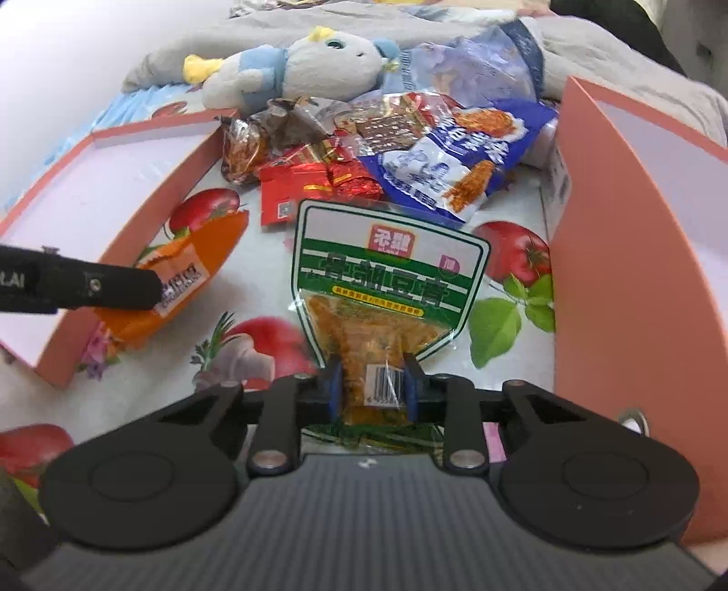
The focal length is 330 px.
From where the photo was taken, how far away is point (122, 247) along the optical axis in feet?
0.685

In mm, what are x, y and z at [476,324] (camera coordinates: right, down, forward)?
(64, 27, 196)

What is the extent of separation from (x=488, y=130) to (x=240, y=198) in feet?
0.754

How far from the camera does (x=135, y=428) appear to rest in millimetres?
55

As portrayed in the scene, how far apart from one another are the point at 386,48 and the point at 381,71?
0.058 m

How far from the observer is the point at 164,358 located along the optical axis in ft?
0.578

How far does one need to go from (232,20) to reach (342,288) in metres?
0.750

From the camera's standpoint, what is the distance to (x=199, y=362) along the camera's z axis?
17.6cm

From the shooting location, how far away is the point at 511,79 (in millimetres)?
312

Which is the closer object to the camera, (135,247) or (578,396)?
(578,396)

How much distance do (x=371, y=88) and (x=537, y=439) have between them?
1.310 feet

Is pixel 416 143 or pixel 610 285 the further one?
pixel 416 143

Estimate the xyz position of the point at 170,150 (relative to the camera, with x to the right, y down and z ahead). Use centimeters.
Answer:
(-25.0, -16.3, 34.8)

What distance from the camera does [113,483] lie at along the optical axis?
3.9cm

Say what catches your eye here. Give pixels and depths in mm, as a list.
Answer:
- green packet [387, 291]: 158 mm

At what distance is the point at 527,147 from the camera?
245mm

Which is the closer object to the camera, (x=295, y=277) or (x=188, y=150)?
(x=295, y=277)

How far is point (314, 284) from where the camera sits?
6.39 inches
